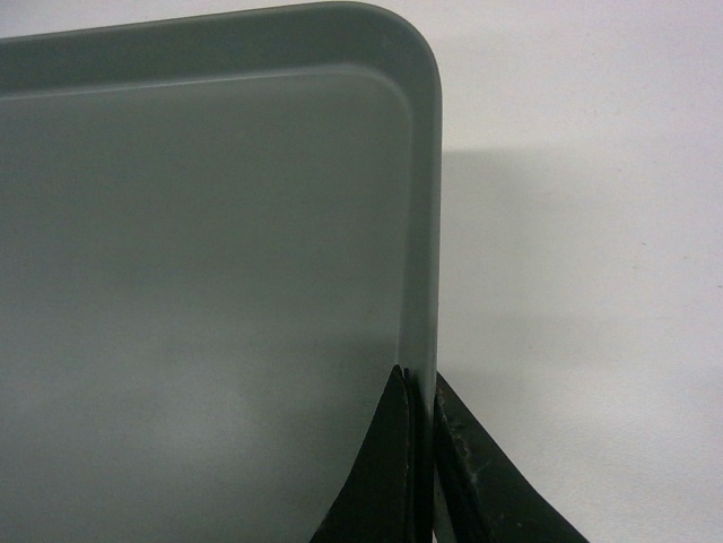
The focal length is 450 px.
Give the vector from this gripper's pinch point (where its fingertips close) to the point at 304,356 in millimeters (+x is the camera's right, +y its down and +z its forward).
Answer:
(-25, -4, 10)

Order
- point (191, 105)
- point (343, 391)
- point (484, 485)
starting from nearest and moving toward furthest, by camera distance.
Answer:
point (484, 485), point (343, 391), point (191, 105)

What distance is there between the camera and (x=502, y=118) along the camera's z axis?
0.221 meters

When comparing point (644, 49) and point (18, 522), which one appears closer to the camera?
point (18, 522)

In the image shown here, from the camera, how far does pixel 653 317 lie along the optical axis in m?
0.175

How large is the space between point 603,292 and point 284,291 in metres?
0.133

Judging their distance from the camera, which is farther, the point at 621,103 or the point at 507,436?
the point at 621,103

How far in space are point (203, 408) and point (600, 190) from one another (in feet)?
0.599

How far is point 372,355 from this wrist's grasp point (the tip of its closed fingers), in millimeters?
13

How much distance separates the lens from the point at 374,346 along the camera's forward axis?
0.362 feet

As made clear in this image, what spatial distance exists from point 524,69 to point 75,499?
0.252 metres

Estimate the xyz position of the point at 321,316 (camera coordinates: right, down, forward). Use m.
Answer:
(-0.012, 0.009, 0.114)

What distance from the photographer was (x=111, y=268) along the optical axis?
0.130m

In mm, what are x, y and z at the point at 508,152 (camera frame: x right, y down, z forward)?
(66, -61, 213)

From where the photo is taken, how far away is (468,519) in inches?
2.65

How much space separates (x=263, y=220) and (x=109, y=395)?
6.1 cm

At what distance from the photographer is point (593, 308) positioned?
0.180m

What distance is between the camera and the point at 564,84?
0.223 metres

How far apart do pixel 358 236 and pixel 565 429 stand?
0.357 ft

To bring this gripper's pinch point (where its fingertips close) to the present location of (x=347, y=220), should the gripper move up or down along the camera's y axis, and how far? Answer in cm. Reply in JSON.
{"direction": "up", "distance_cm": 4.0}

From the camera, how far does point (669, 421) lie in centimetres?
16.1

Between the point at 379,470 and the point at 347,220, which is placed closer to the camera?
the point at 379,470

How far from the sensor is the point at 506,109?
22.2cm

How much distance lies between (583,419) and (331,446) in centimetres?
10.7

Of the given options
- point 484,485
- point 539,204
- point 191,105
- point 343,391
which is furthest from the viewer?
point 539,204

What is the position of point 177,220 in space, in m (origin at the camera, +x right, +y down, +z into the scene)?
(-0.056, -0.018, 0.133)

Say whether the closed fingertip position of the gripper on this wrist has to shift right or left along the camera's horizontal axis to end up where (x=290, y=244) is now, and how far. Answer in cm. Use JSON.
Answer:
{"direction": "left", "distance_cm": 3.0}
